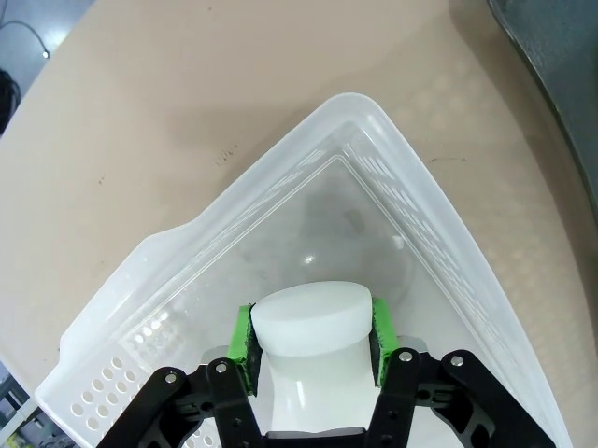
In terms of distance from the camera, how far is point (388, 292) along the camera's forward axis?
168 mm

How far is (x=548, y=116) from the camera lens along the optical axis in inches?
5.21

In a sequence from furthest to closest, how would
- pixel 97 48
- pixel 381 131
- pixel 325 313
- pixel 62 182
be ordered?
pixel 62 182 → pixel 97 48 → pixel 325 313 → pixel 381 131

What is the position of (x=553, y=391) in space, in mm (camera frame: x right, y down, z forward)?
(195, 125, 184)

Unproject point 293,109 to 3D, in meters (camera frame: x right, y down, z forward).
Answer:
(-0.002, -0.054, 0.148)

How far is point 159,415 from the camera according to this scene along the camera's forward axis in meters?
0.08

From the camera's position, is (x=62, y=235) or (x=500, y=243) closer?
(x=500, y=243)

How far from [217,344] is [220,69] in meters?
0.15

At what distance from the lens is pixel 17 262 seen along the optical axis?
19.1 centimetres

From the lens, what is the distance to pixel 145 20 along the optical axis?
14.0cm

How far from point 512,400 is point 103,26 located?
24.4cm

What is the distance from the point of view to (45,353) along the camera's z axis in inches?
8.43

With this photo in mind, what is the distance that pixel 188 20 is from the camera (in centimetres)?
13.9

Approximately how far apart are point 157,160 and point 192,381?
0.363 feet

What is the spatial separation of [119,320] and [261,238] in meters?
0.08

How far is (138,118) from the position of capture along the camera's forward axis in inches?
6.10

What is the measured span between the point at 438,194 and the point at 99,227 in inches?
7.04

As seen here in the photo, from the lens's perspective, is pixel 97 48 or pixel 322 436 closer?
pixel 322 436

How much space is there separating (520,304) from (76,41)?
30.1 cm

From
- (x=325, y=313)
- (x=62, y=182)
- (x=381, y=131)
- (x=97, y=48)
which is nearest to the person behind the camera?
(x=381, y=131)

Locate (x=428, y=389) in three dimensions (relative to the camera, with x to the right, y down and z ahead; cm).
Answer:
(4.2, 5.2, 9.6)

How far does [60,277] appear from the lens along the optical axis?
0.618ft

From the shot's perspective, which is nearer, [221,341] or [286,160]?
[286,160]
